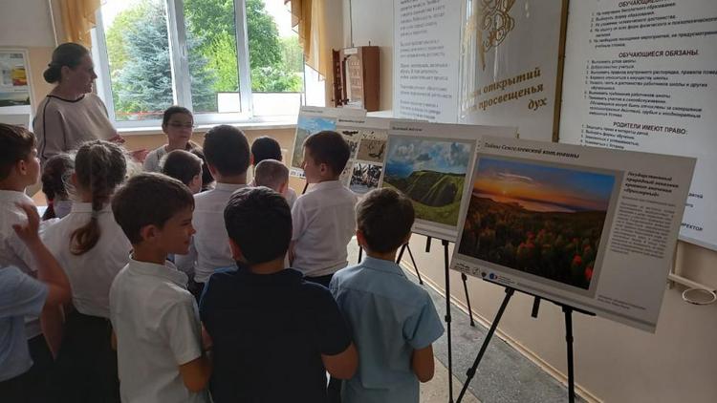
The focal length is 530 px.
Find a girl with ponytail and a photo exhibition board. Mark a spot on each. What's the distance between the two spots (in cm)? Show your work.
Girl with ponytail: pixel (89, 274), depth ≈ 177.1 cm
Photo exhibition board: pixel (575, 224), depth ≈ 177.5 cm
Difference in the image plane ≈ 163.2 cm
Depth difference = 177.5 - 177.1 = 0.4 cm
Distance = √(difference in the image plane² + depth difference²) = √(163.2² + 0.4²) = 163.2 cm
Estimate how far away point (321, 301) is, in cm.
141.1
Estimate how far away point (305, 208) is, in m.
2.195
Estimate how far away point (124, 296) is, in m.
1.463
